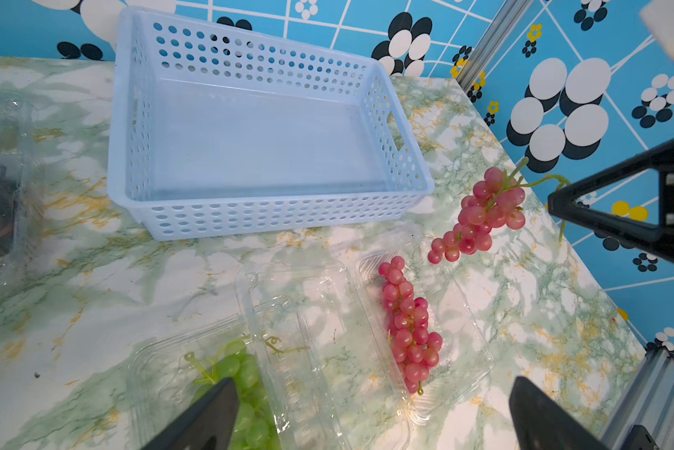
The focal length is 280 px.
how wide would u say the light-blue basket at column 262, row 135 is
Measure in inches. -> Roughly 13.5 in.
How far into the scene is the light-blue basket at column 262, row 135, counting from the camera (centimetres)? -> Roughly 41.0 cm.
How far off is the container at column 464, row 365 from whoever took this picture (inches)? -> Roughly 14.7 in.
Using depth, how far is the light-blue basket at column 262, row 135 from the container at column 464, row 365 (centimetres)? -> Roughly 41.5 cm.
